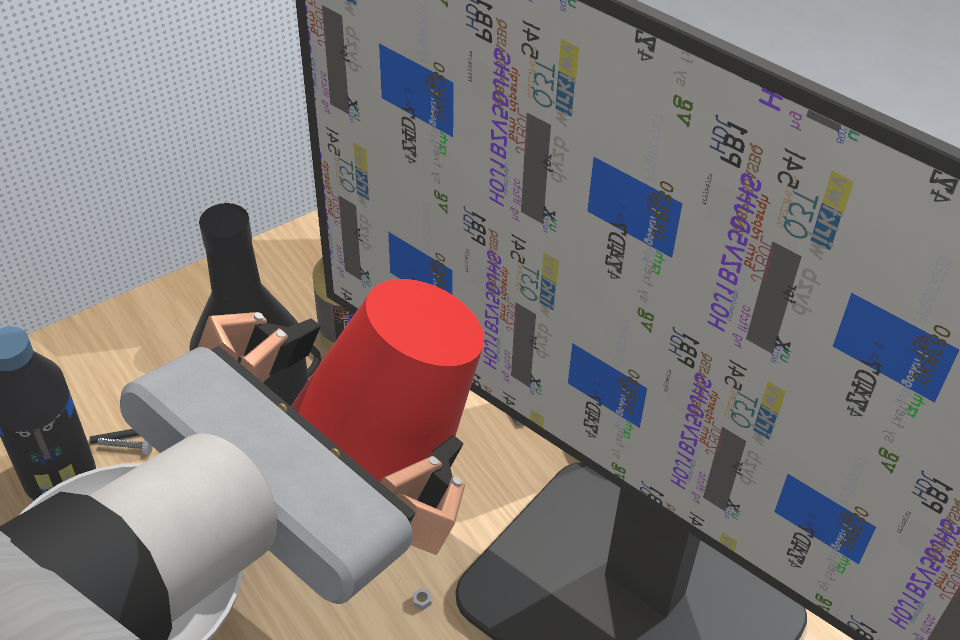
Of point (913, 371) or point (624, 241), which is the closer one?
point (913, 371)

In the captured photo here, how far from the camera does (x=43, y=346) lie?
1.09m

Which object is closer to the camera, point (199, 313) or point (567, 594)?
point (567, 594)

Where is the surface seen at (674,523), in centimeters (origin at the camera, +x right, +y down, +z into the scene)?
(12.9, 13.5, 84.1)

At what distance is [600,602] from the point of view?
0.93m

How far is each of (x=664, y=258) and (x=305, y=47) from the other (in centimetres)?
26.4

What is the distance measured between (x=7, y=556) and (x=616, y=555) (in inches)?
21.54

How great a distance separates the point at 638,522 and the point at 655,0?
1.87 metres

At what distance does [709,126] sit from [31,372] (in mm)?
536

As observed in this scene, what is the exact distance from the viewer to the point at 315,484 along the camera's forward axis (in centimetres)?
56.6

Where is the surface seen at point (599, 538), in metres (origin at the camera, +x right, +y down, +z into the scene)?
(0.091, 0.166, 0.966)

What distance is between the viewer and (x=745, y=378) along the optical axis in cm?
69.0

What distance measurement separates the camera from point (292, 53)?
1406 mm

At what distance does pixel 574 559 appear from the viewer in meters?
0.95

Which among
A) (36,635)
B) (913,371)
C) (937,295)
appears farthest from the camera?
(913,371)

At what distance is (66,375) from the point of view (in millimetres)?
1073

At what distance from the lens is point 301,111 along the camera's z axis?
4.823 feet
